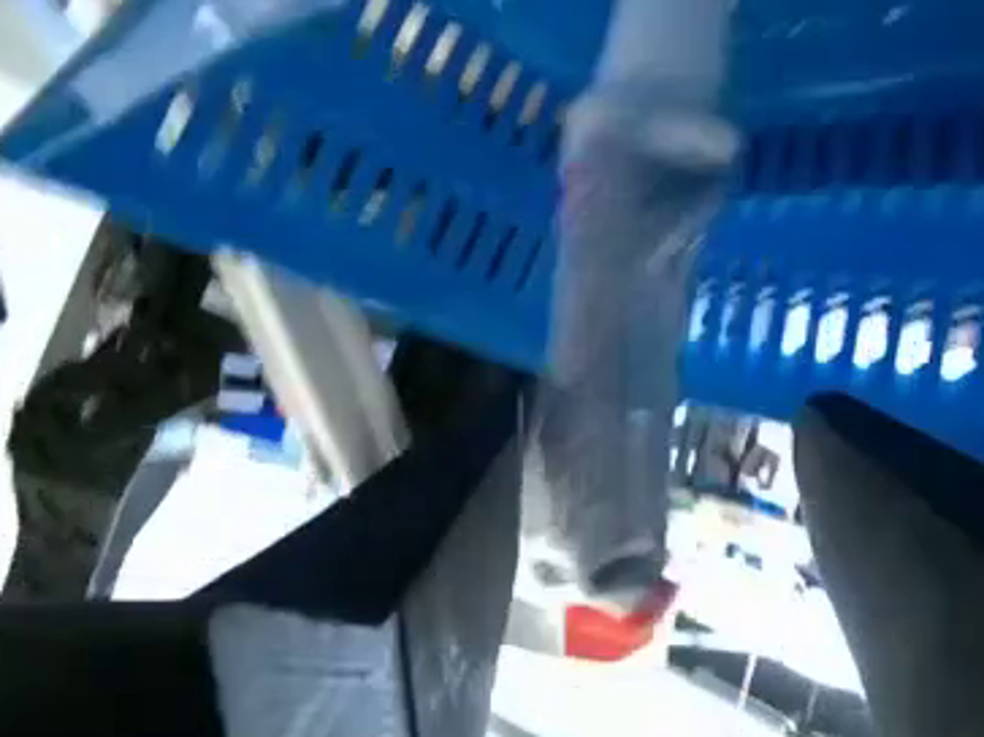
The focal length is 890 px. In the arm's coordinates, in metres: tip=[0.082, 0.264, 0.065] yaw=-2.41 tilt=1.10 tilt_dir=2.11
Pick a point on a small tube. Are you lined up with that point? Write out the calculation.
Small tube: at (622, 266)
Spot straight below the gripper: (654, 424)
Error right in the image ≈ -0.010 m
Error up in the image ≈ 0.007 m
Image right, in the arm's axes = (cos(yaw), sin(yaw)) = (cos(-2.41), sin(-2.41)) = (-0.744, -0.668)
Image up, in the arm's axes = (-sin(yaw), cos(yaw)) = (0.668, -0.744)
Move = error right * image right + error up * image up = -0.010 * (-0.744, -0.668) + 0.007 * (0.668, -0.744) = (0.012, 0.001) m
Goal = tip + move = (0.082, 0.264) + (0.012, 0.001) = (0.094, 0.265) m
Distance to move = sqrt(0.012^2 + 0.001^2) = 0.012 m
Lined up (within 0.02 m)? 0.012 < 0.02, so yes
